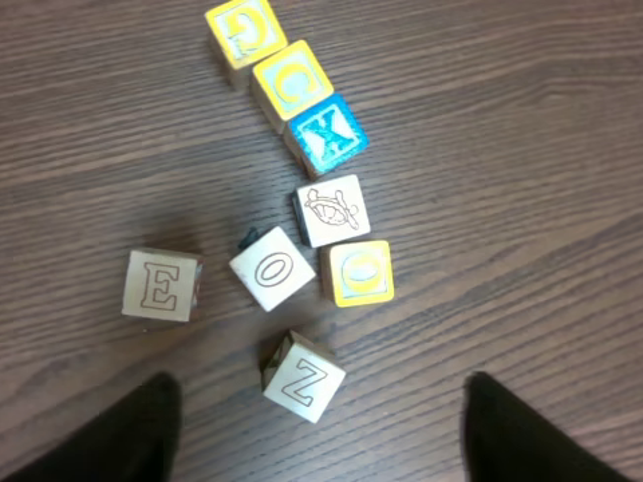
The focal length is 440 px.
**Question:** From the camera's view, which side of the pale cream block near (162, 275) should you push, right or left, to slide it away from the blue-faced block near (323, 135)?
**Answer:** right

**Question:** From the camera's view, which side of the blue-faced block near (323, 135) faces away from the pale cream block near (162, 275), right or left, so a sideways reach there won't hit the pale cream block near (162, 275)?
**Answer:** right

